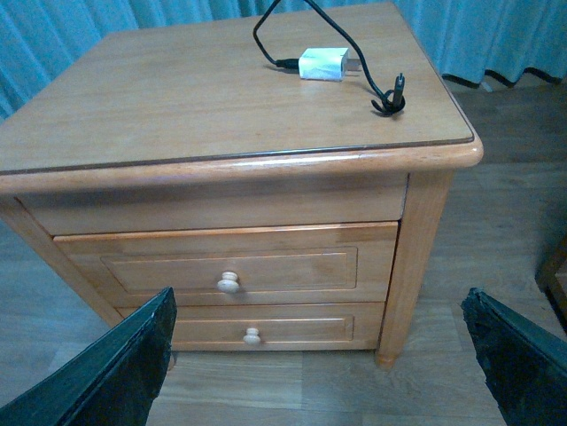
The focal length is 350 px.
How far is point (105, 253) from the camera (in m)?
0.40
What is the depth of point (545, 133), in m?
1.05
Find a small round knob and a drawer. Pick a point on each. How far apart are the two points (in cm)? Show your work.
Small round knob: at (227, 284), depth: about 39.5 cm
Drawer: at (317, 264), depth: about 39.2 cm
Gap in the image plane: about 10.3 cm
Depth gap = 39.5 - 39.2 = 0.3 cm
Straight-line distance = sqrt(gap in the image plane^2 + depth gap^2) = sqrt(10.3^2 + 0.3^2) = 10.3 cm
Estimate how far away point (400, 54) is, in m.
0.40
